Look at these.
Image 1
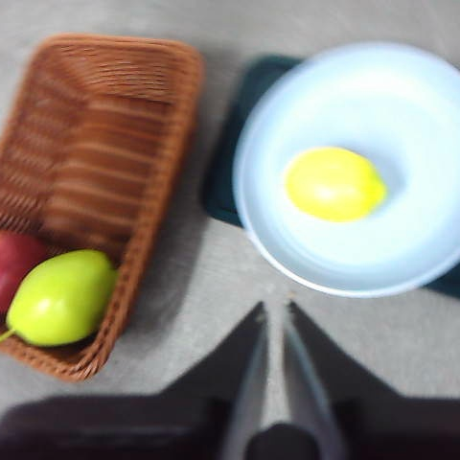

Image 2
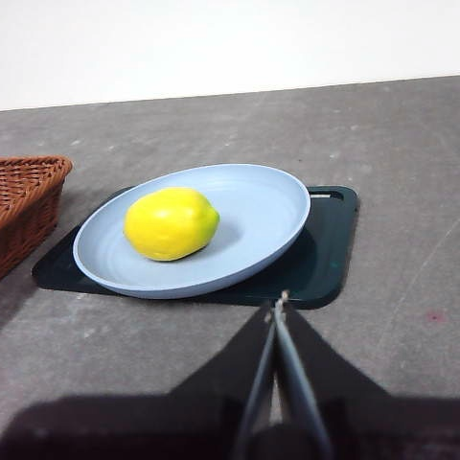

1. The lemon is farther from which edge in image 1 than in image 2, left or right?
left
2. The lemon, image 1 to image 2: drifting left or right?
left
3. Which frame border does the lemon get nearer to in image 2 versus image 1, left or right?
left
